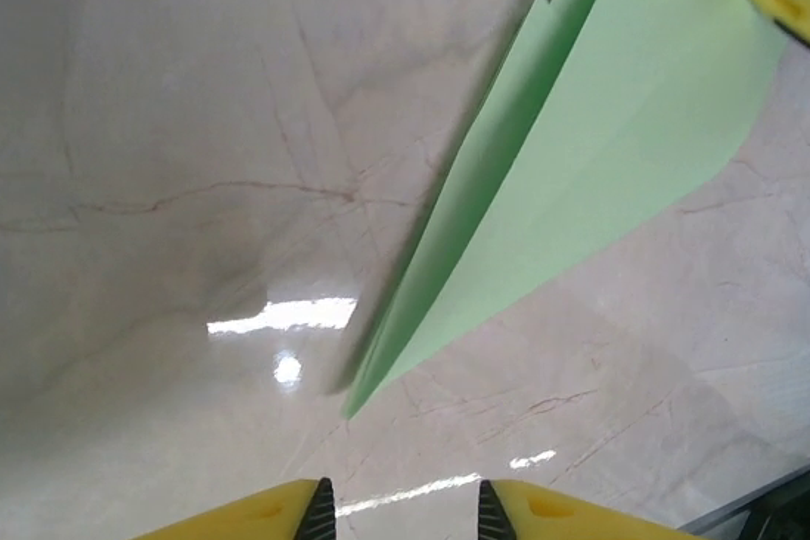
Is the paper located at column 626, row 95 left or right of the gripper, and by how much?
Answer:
Right 57 millimeters.
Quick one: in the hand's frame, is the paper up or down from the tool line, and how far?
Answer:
Up 53 millimeters.
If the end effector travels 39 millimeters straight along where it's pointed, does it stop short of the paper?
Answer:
Yes.
